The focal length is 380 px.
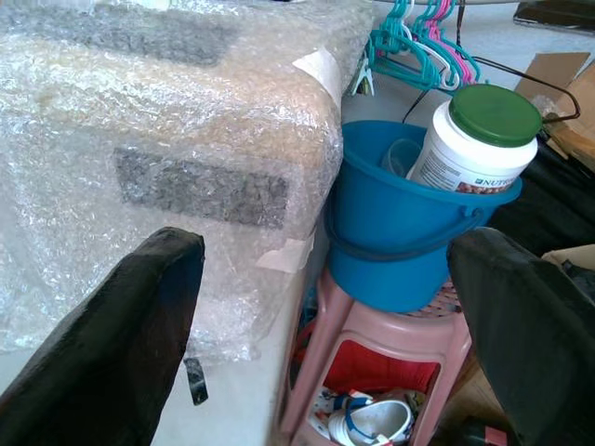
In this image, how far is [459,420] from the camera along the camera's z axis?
2.524 feet

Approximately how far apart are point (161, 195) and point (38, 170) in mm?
87

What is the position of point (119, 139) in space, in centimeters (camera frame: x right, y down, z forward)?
(-12.1, -5.2, 25.6)

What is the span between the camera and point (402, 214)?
0.477 metres

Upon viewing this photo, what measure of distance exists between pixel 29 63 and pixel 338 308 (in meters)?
0.533

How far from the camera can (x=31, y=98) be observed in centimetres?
24.8

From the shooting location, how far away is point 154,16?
27.2cm

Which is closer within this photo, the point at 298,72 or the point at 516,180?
the point at 298,72

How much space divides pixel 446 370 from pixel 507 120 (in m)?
0.468

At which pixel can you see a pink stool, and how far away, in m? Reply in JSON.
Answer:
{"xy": [390, 325], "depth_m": 0.626}

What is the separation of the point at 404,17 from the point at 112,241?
0.507 meters

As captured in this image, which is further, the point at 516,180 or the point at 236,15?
the point at 516,180

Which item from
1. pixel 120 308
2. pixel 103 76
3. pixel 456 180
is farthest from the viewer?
pixel 456 180

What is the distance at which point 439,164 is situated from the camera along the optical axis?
18.95 inches

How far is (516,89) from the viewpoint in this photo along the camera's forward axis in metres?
0.684

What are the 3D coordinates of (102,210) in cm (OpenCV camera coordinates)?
(-14.6, -0.5, 28.1)

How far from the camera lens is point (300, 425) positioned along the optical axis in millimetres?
803

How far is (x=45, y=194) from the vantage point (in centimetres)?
27.8
